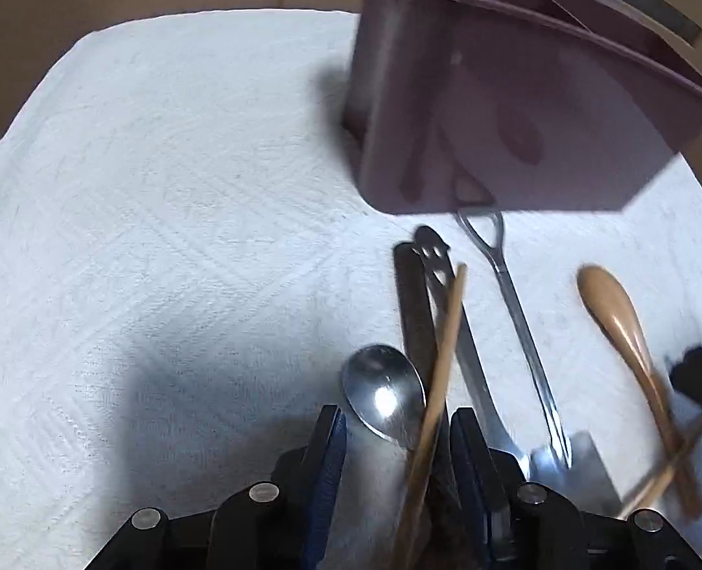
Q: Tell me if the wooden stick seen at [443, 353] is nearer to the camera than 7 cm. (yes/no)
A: No
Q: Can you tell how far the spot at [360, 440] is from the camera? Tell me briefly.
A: Close to 12.6 cm.
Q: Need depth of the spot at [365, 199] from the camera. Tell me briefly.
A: Its depth is about 17.6 cm.
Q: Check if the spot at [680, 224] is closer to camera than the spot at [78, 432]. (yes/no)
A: No
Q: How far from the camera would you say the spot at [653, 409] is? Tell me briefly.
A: About 14.3 cm.
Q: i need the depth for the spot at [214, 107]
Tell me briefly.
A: It's about 19.8 cm away.
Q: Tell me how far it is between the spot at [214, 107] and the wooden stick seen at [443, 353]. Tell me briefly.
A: Roughly 17.7 cm in a straight line.
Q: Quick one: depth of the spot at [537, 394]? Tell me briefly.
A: Somewhere near 14.2 cm.
